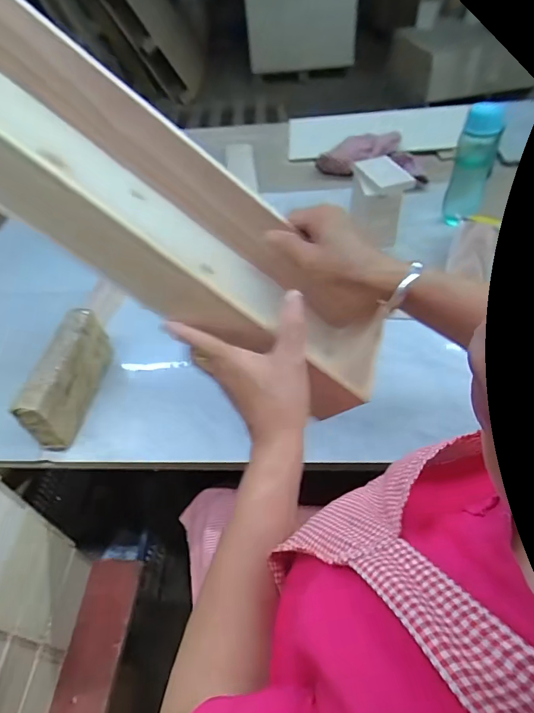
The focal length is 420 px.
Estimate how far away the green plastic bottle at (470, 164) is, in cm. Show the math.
Edges: (489, 102), (455, 225)
Actual size ≈ 26.7 cm
Apparent size = √((489 − 455)² + (225 − 102)²) = 128 px
Depth = focal length × actual size ÷ apparent size = 420 × 26.7 ÷ 128 = 87.6 cm
